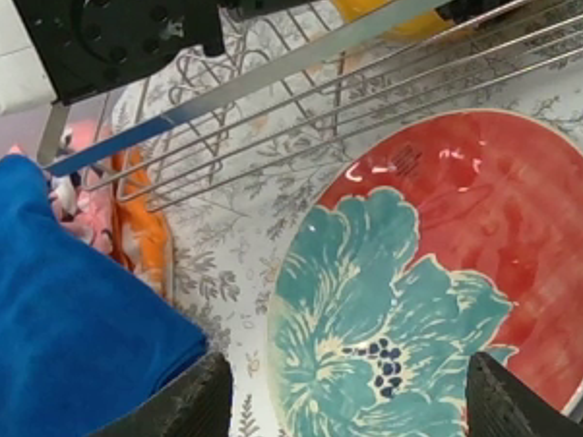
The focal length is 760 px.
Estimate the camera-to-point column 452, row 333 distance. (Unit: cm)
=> About 39.1 cm.
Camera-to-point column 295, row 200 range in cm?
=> About 53.6 cm.
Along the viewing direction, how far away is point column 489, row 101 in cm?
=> About 46.1 cm.
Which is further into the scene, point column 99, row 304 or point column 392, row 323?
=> Point column 99, row 304.
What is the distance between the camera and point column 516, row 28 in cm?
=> About 47.3 cm.
